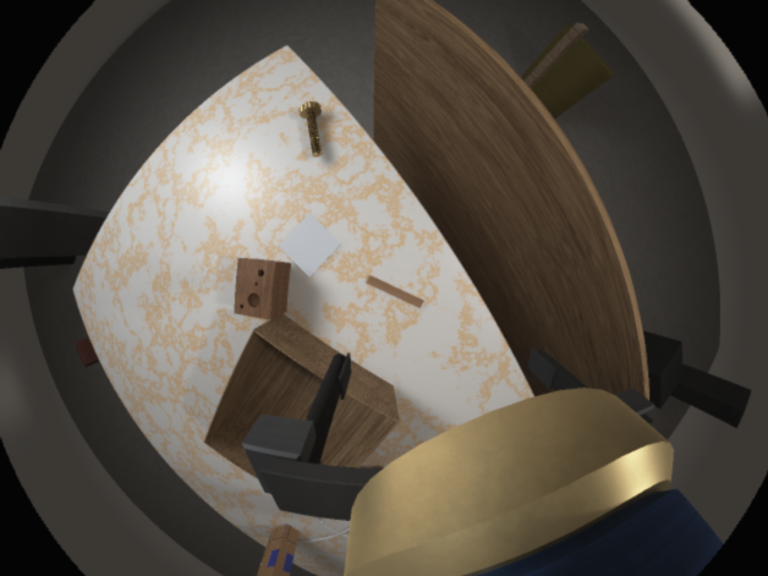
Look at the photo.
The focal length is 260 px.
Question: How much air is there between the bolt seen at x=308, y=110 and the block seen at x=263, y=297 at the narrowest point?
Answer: 17.5 centimeters

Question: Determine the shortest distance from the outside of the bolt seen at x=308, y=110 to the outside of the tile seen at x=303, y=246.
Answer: 9.3 centimeters

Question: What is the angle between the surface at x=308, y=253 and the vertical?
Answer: 90 degrees

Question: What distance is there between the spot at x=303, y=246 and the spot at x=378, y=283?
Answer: 13.3 centimeters

